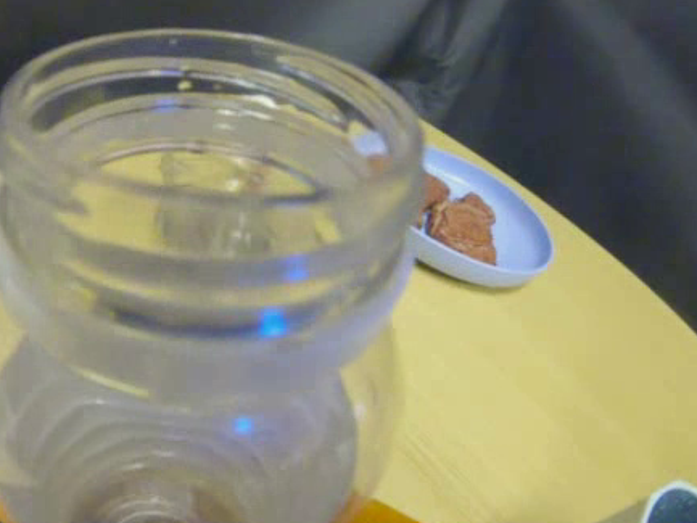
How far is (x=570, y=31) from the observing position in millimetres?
930

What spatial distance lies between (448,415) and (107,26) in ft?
1.685

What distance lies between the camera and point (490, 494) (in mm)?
258

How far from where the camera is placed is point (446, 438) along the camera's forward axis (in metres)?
0.280

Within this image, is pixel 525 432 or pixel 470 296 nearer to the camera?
pixel 525 432

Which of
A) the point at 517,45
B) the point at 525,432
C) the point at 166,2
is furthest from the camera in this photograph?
the point at 517,45

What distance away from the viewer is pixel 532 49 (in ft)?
3.230

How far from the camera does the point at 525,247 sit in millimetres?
471

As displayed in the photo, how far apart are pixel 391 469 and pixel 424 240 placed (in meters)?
0.195

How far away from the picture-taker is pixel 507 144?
1.090m

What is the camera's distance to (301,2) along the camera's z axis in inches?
24.21

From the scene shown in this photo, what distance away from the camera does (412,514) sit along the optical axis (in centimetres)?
23.1

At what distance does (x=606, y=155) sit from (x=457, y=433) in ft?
3.030

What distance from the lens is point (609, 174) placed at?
39.27 inches

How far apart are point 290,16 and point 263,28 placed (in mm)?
46

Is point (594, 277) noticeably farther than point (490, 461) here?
Yes

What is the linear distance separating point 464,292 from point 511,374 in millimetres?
85

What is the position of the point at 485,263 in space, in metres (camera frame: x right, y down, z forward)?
(0.105, 0.001, 0.391)

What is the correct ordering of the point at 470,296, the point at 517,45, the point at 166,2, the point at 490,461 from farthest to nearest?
the point at 517,45 > the point at 166,2 > the point at 470,296 > the point at 490,461

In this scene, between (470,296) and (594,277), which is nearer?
(470,296)

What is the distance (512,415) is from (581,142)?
88.2 cm

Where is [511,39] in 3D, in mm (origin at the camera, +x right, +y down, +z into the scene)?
(382, -520, 999)

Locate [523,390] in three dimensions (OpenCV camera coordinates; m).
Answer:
(0.125, 0.096, 0.340)
